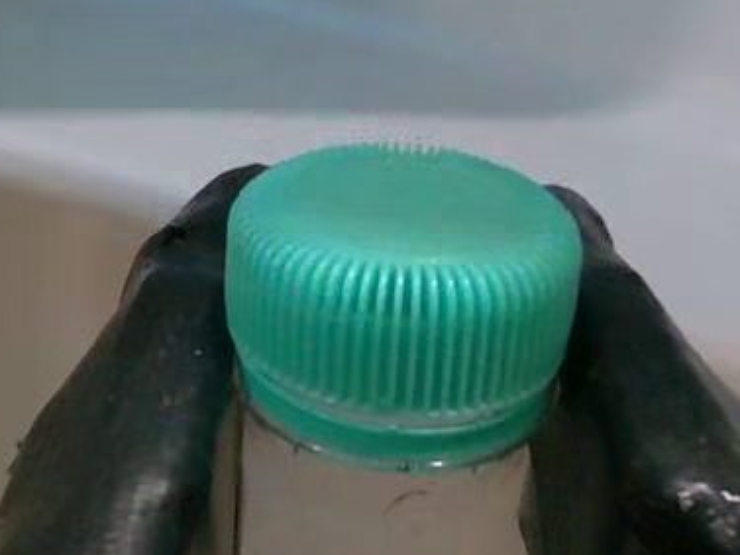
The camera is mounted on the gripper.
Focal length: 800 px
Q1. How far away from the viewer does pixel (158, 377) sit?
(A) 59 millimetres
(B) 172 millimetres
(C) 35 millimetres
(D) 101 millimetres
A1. (A)

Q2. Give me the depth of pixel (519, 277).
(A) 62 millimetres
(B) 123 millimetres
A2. (A)

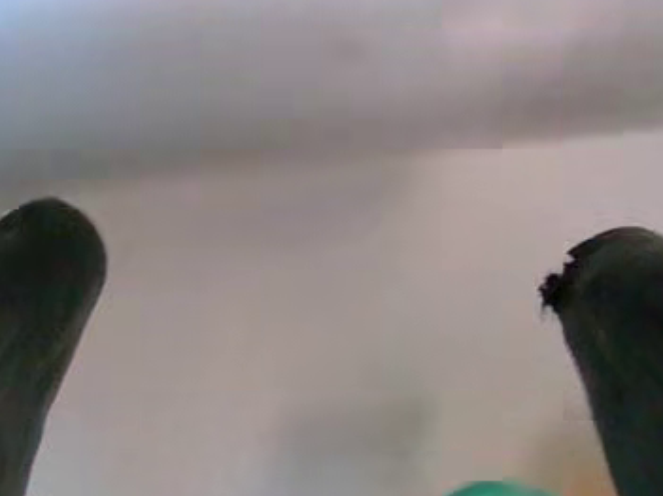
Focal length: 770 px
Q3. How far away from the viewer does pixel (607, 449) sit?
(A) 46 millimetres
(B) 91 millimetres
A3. (B)

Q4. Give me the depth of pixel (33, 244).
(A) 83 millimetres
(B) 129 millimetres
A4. (A)

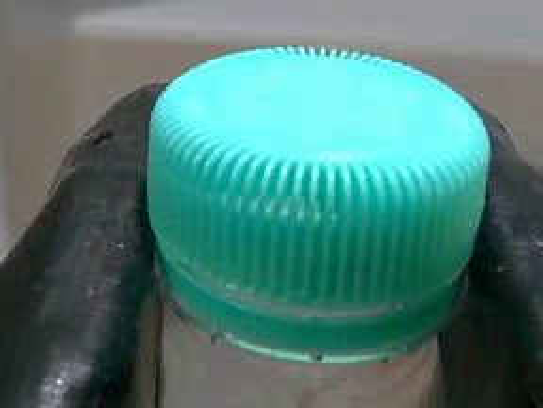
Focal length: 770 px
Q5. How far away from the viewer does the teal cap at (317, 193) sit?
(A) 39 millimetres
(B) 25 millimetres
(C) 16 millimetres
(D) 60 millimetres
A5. (D)

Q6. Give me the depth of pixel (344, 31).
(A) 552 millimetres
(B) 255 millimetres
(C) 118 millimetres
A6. (B)

